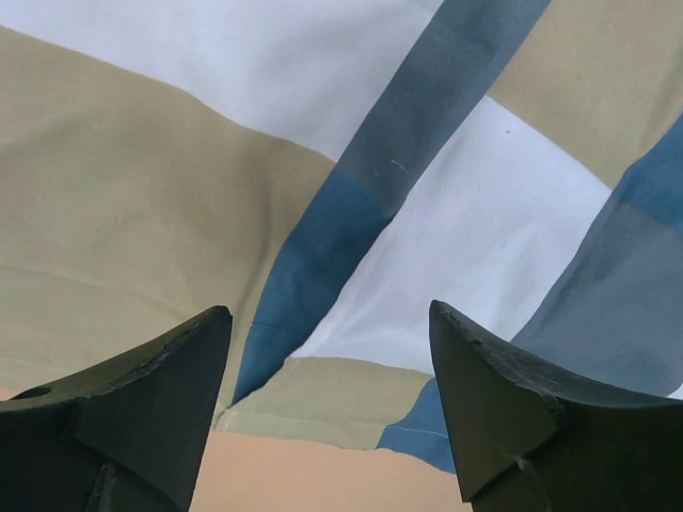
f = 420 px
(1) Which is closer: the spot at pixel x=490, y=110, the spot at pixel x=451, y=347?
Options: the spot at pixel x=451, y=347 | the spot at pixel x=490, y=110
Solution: the spot at pixel x=451, y=347
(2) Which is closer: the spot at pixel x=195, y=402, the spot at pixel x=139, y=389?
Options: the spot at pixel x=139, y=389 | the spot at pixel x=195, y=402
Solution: the spot at pixel x=139, y=389
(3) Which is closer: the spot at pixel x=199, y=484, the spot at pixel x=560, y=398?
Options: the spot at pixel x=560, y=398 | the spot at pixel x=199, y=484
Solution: the spot at pixel x=560, y=398
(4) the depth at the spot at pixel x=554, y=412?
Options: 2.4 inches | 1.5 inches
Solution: 2.4 inches
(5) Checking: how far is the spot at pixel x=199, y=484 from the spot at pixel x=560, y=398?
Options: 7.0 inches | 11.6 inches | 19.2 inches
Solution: 11.6 inches
